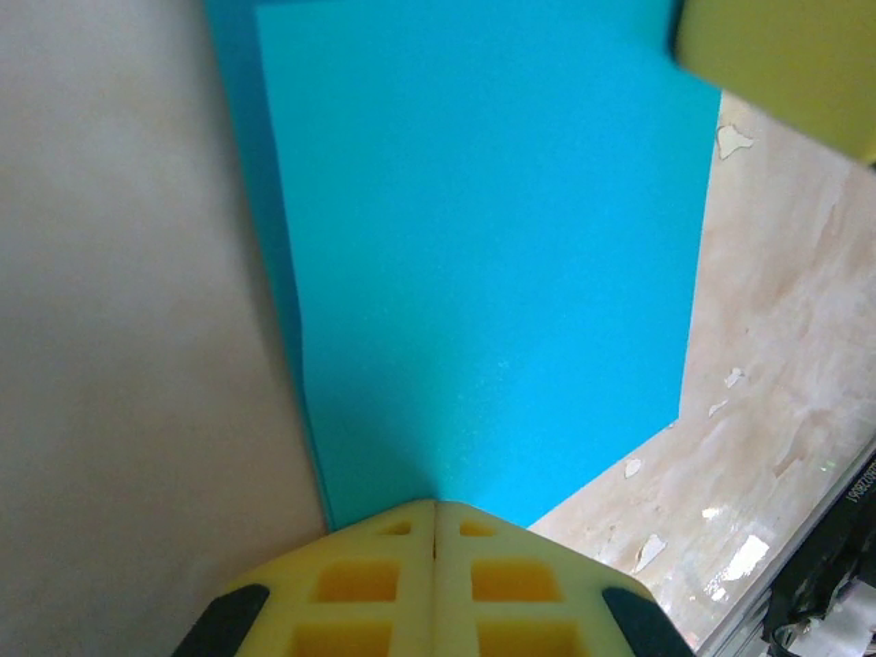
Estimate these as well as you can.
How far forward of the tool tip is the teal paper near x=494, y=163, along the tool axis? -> 1.1 cm.
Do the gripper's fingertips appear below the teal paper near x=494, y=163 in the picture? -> Yes.
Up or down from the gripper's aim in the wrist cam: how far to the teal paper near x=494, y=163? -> 6.0 cm up.
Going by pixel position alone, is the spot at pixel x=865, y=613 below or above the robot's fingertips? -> Below.
